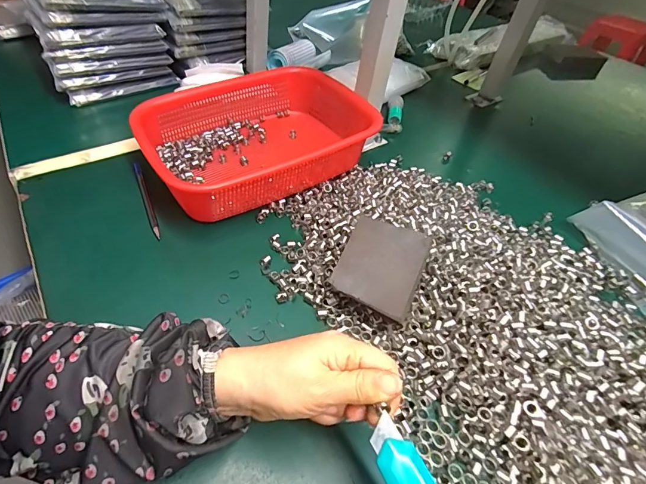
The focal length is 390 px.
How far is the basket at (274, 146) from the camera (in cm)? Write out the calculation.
Opposite edges: (152, 169), (365, 99)
Physical size across the view ≈ 29.2 cm
Apparent size = sqrt((365 - 152)^2 + (169 - 99)^2) = 224 px
Distance from the camera = focal length * physical size / apparent size = 390 * 29.2 / 224 = 50.8 cm
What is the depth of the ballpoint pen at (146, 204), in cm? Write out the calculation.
Opposite edges: (135, 161), (159, 240)
Physical size across the view ≈ 10.0 cm
Apparent size = sqrt((159 - 135)^2 + (240 - 161)^2) = 83 px
Distance from the camera = focal length * physical size / apparent size = 390 * 10.0 / 83 = 47.0 cm
